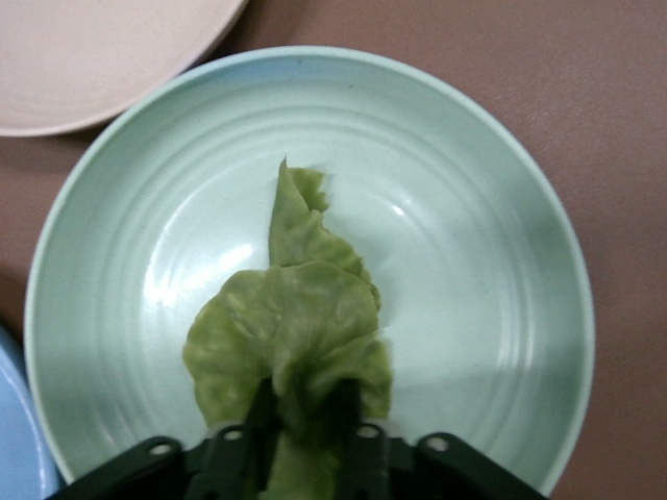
How far would I have to move to get from the spot at pixel (205, 239) to the spot at pixel (374, 377) in a straight line (centimetres)? No need to be exact. Answer: ~8 centimetres.
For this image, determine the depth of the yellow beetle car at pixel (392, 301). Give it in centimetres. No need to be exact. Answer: Not visible.
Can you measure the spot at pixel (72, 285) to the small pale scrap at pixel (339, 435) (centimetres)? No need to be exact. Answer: Not in frame.
Tell me how far into the scene the spot at pixel (120, 235) sits, measured from the camera. Give it in centimetres. No need to be exact. Answer: ~16 centimetres.
